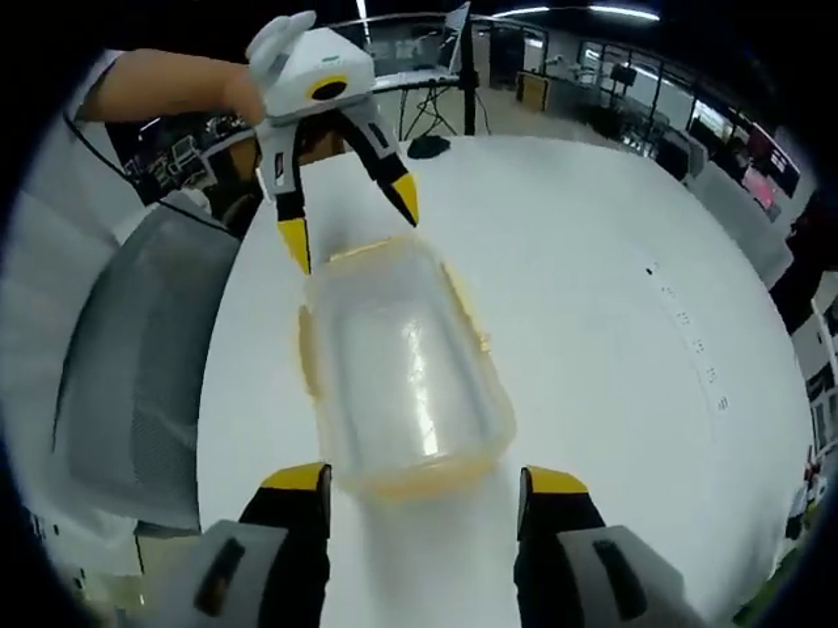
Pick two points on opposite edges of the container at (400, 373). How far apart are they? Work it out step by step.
True span ≈ 16.7 cm
Opposite edges: (311, 392), (489, 348)
Apparent span = sqrt((489 - 311)^2 + (392 - 348)^2) = 183 px
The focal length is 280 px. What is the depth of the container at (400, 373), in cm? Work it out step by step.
Depth = focal length * true span / apparent span = 280 * 16.7 / 183 = 25.6 cm
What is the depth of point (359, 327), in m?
0.27
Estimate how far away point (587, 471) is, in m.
0.18
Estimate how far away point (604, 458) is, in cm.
17.9
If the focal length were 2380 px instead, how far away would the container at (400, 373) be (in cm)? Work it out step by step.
Depth = focal length * true span / apparent span = 2380 * 16.7 / 183 = 217.2 cm
